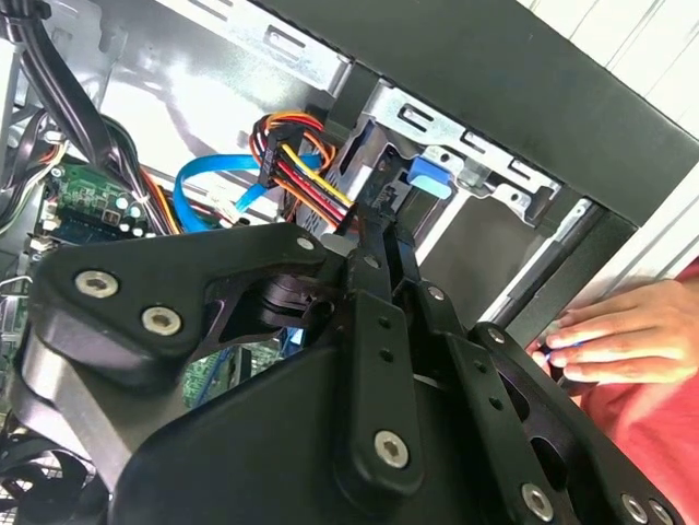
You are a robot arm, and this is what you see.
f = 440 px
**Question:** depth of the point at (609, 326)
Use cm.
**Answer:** 38.8 centimeters

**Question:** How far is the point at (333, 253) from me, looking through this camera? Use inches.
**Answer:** 4.8 inches

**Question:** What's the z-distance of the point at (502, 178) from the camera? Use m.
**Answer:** 0.170 meters

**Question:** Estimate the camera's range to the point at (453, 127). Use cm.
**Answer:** 14.5 centimeters

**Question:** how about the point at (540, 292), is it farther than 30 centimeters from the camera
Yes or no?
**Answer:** no

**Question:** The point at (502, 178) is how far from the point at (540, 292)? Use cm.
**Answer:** 5.2 centimeters

